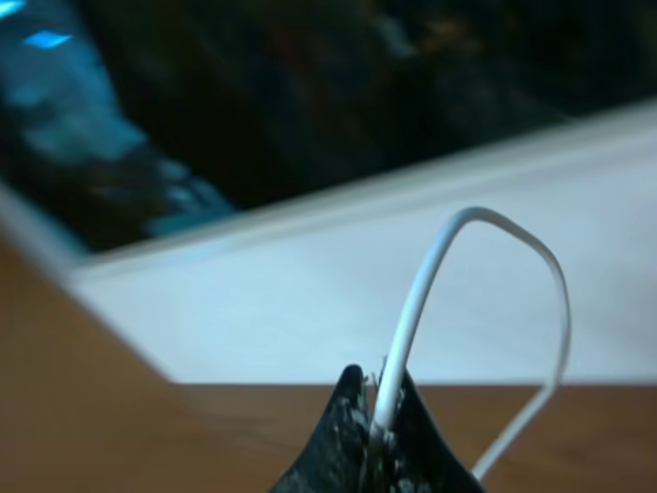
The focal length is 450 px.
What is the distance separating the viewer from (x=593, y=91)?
0.429 metres

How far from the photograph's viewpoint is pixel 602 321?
53.2 cm

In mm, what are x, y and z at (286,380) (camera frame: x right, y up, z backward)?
(-82, -270, -908)

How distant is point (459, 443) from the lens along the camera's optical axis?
2.111 feet

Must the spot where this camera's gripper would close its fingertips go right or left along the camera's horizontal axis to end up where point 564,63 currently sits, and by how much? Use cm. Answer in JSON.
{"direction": "right", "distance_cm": 23.1}

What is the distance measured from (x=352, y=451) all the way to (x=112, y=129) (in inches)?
32.31

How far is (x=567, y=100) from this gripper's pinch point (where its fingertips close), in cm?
46.6

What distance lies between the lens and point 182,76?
644 millimetres

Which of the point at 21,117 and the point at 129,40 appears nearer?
the point at 129,40

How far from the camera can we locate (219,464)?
0.853 m

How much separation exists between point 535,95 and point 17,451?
1.079 meters

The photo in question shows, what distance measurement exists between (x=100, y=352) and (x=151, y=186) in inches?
18.13

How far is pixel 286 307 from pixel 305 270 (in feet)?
0.349

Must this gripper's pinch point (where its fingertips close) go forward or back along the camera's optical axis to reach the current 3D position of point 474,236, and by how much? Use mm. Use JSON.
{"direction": "forward", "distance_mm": 427}

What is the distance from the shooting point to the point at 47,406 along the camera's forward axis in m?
0.947

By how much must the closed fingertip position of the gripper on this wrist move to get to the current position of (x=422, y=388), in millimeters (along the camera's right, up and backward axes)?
(154, -208, -656)

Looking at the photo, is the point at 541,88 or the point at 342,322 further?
the point at 342,322

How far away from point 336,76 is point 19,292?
81.8 centimetres

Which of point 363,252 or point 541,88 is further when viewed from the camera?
point 363,252

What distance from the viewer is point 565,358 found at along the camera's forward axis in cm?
59.4

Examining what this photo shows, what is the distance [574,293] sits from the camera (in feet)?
1.713

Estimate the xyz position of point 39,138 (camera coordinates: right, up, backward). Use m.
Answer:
(-0.528, 0.197, -0.851)

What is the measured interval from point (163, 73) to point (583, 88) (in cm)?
55.3

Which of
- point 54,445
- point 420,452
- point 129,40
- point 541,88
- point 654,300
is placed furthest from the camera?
point 54,445

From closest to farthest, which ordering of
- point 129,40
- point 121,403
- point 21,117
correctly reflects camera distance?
point 129,40 → point 21,117 → point 121,403

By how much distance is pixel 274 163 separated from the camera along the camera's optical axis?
0.667 meters

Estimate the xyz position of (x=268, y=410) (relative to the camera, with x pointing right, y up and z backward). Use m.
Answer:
(-0.117, -0.327, -0.899)
